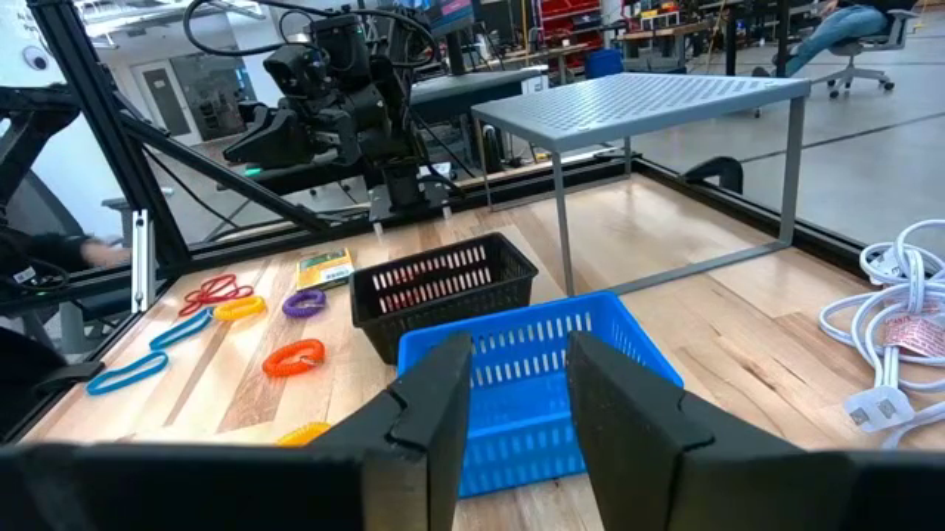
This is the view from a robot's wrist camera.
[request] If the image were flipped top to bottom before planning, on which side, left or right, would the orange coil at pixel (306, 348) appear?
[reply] Left.
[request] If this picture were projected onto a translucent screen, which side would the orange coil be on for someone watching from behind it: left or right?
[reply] Right.
